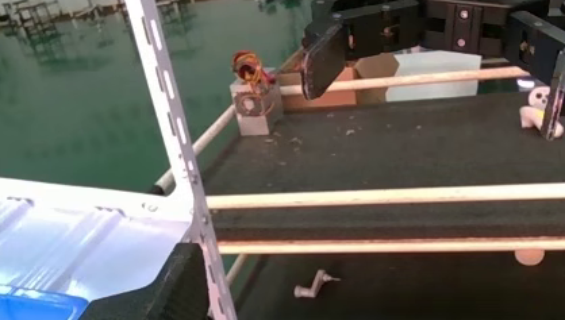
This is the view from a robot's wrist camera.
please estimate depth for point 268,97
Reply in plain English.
The range from the camera to point 268,97 is 173 centimetres.

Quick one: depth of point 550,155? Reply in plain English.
The range from the camera to point 550,155 is 122 centimetres.

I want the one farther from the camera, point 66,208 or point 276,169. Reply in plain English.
Comparing point 276,169 and point 66,208, the more distant object is point 276,169.

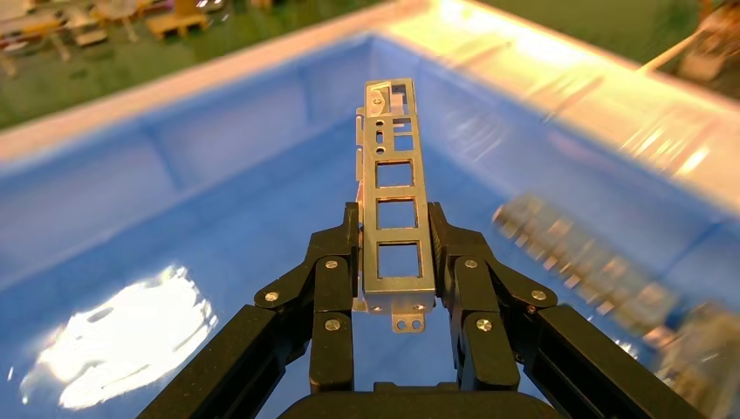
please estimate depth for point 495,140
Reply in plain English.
The range from the camera to point 495,140 is 30 centimetres.

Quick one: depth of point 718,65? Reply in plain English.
The range from the camera to point 718,65 is 108 centimetres.

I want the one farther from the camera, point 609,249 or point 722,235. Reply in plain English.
Comparing point 722,235 and point 609,249, the more distant object is point 609,249.

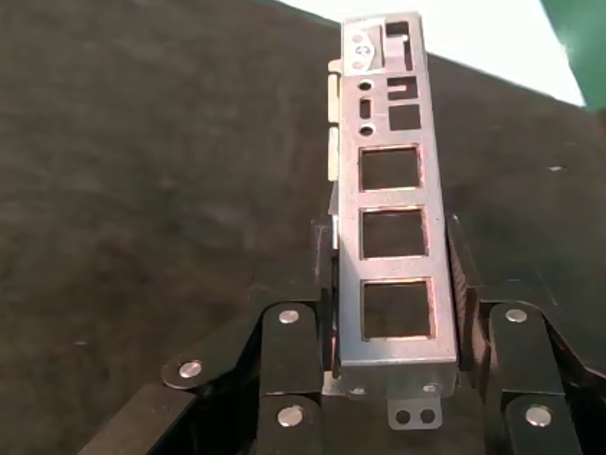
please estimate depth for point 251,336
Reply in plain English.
The range from the camera to point 251,336 is 12 centimetres.

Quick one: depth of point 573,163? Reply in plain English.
The range from the camera to point 573,163 is 31 centimetres.

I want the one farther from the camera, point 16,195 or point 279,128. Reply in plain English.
Comparing point 279,128 and point 16,195, the more distant object is point 279,128.

